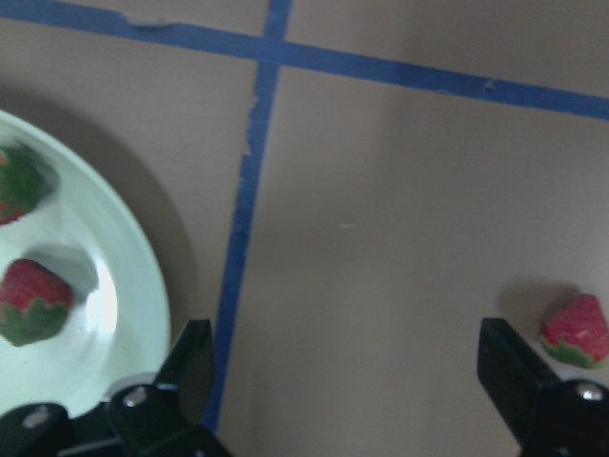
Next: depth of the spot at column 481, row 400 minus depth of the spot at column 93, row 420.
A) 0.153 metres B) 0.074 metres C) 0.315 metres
A
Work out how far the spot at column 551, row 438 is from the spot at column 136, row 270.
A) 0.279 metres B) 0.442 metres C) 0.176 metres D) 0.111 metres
C
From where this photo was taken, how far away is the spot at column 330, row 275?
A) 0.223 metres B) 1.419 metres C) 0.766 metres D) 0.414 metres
A
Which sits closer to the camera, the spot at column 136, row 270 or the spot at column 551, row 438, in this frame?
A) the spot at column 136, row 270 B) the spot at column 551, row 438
B
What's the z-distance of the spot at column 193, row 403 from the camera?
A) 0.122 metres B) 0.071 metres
A
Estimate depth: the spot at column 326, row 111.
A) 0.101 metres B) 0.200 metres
B
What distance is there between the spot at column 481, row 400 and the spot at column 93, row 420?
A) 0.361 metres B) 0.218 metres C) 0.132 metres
B
